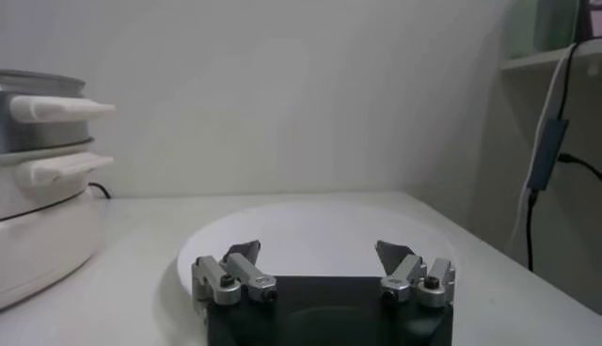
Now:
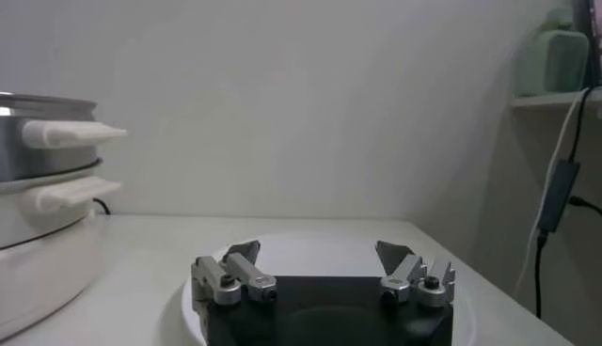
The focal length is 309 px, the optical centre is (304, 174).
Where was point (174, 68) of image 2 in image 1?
[161, 49]
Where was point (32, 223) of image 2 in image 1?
[28, 196]
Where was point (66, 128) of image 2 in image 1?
[52, 102]
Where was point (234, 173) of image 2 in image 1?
[228, 151]
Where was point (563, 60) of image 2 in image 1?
[553, 18]
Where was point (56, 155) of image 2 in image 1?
[47, 131]
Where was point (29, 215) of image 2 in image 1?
[25, 188]
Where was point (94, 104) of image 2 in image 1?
[83, 83]
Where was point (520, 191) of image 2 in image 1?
[514, 155]
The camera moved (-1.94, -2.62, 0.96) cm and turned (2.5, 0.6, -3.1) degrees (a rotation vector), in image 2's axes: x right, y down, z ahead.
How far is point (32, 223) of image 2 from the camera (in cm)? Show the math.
In image 1: (28, 196)
Lens distortion: small
Without the rotation = (28, 196) rotated by (-2.5, -0.6, 3.1) degrees = (20, 195)
Disparity in y = 195 - 223 = -28 px
Pixels from centre = 195 - 174 = 21 px
Depth = (focal length * move down - pixels from centre * move ahead) / disparity = (309 * (-2.62) - 21 * 0.96) / (-28) = (-809.58 - 20.16) / (-28) = -829.74 / (-28) = 29.6 cm
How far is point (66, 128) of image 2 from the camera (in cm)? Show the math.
In image 1: (52, 102)
Lens distortion: small
Without the rotation = (52, 102) rotated by (-2.5, -0.6, 3.1) degrees = (53, 102)
Disparity in y = 102 - 128 = -26 px
Pixels from centre = 102 - 174 = -72 px
Depth = (focal length * move down - pixels from centre * move ahead) / disparity = (309 * (-2.62) - (-72) * 0.96) / (-26) = (-809.58 - (-69.12)) / (-26) = -740.46 / (-26) = 28.5 cm
